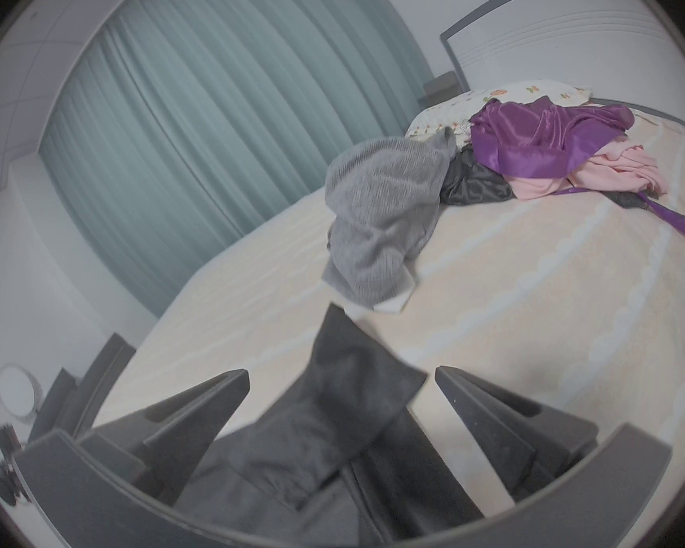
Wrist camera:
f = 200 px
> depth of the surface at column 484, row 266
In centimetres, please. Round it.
Its depth is about 16 centimetres.
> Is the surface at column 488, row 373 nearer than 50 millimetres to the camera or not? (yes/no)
No.
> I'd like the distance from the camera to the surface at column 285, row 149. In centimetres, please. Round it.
Somewhere near 113 centimetres.
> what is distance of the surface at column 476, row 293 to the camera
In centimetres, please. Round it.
I'd estimate 15 centimetres.
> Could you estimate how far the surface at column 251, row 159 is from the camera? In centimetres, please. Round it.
114 centimetres.
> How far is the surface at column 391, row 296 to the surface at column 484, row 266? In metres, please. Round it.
approx 0.09 metres
